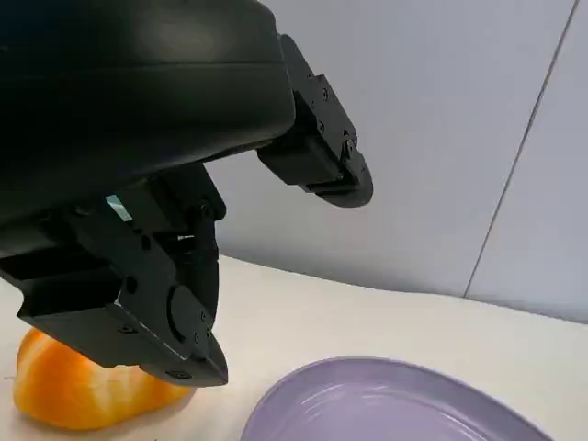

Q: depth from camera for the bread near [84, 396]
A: 185 mm
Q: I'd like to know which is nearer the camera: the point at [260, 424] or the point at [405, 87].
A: the point at [260, 424]
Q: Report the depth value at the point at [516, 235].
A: 492 mm
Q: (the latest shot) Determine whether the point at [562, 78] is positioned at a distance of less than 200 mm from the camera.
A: no
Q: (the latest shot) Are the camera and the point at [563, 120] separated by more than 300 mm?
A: yes
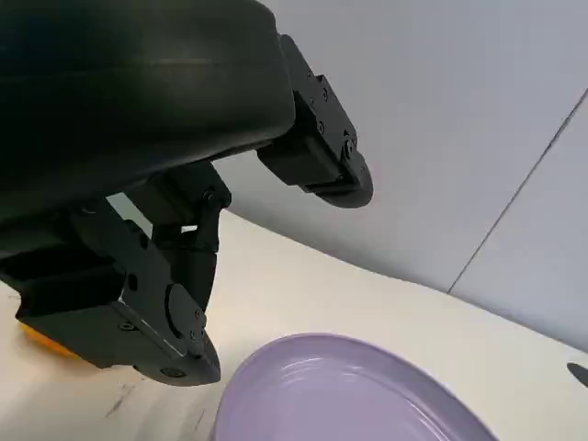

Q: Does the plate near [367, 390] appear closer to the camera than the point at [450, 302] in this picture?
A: yes
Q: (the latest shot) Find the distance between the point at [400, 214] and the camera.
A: 505 mm
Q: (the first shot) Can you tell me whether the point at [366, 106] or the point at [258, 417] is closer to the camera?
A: the point at [258, 417]
